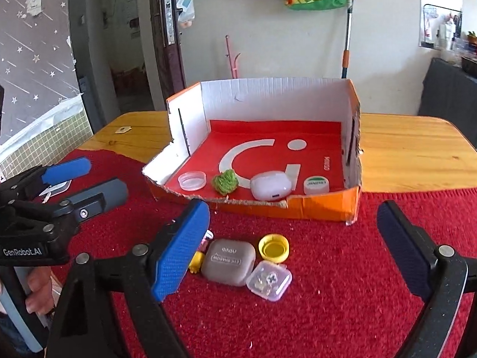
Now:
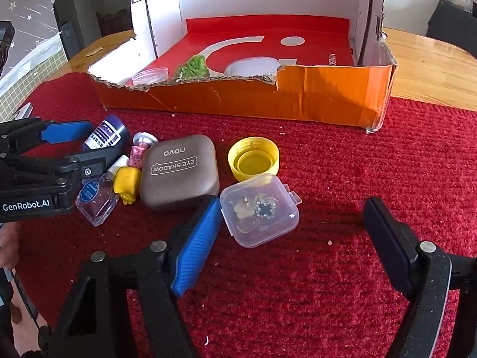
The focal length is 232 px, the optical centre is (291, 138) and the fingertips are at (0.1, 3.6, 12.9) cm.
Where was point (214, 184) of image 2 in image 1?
[249, 268]
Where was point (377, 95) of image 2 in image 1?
[350, 204]
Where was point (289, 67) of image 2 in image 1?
[294, 196]
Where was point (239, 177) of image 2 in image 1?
[265, 258]
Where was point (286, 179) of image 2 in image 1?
[294, 257]
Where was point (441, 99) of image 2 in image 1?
[411, 185]
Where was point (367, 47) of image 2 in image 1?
[351, 158]
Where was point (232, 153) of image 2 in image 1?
[261, 244]
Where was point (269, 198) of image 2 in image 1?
[273, 273]
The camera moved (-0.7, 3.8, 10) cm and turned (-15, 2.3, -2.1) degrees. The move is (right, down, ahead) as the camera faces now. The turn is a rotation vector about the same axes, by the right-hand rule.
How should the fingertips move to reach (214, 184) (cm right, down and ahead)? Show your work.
Match in image 1: (249, 268)
Lens distortion: too large to triangulate
Depth by eye ≈ 11.9 cm
Right of the camera ≈ -4.2 cm
Down from the camera ≈ 2.5 cm
From the fingertips = (right, down, depth) - fingertips = (-4.2, 2.5, 11.9) - (0.1, 3.6, 12.9) = (-4.3, -1.1, -1.0) cm
Between the fingers? maybe
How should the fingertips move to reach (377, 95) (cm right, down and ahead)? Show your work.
Match in image 1: (350, 204)
Lens distortion: too large to triangulate
Depth by eye ≈ 14.5 cm
Right of the camera ≈ 5.8 cm
Down from the camera ≈ -2.9 cm
From the fingertips = (right, down, depth) - fingertips = (5.8, -2.9, 14.5) - (0.1, 3.6, 12.9) = (5.7, -6.5, 1.6) cm
Between the fingers? no
